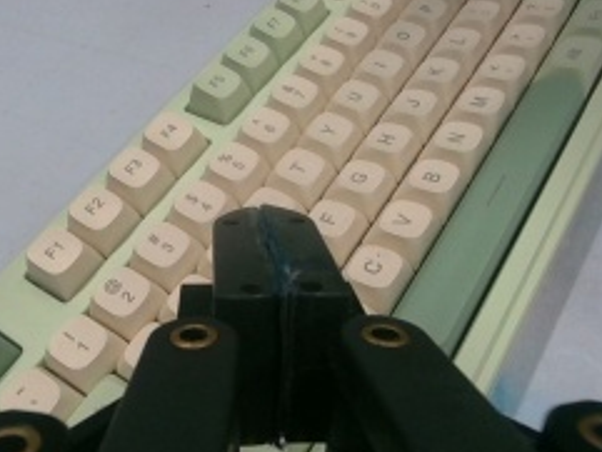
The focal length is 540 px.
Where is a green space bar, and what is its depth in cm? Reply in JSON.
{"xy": [460, 268], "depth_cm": 14.6}
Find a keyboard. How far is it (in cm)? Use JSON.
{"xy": [403, 113], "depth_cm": 17.9}
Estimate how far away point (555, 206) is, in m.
0.159
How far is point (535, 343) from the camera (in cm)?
15.9
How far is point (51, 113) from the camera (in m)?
0.270
